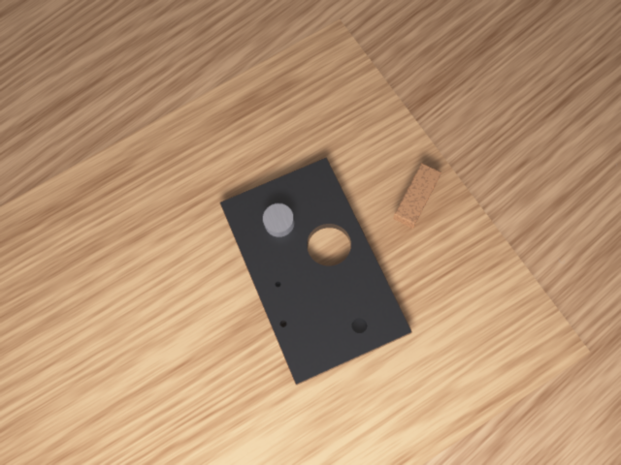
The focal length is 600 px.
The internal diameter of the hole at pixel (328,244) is 3.6cm.
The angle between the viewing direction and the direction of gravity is 17°.
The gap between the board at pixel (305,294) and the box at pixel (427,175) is 2.9cm.
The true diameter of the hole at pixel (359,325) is 1.2cm.
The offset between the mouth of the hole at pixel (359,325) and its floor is 0.8cm.
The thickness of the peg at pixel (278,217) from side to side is 2.4cm.
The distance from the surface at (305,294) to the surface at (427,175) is 14.1cm.
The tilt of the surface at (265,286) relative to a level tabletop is 0°.
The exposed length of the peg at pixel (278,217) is 1.3cm.
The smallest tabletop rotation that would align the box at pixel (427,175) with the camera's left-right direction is 61°.
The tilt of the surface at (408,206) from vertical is 90°.
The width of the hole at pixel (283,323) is 0.5cm.
